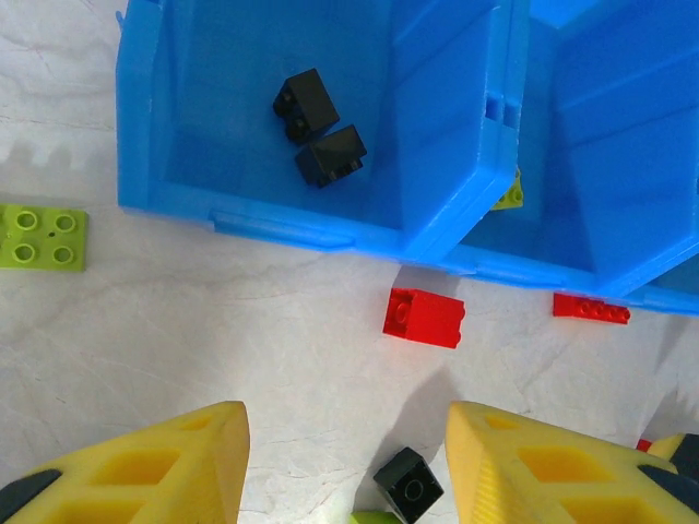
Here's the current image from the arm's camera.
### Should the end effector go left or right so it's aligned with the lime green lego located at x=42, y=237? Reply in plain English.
To line up with the lime green lego located at x=42, y=237, the gripper must shift left.

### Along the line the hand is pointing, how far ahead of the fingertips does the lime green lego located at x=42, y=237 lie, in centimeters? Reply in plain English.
In the pointing direction, the distance still to close between the jaws and the lime green lego located at x=42, y=237 is 12.7 centimetres.

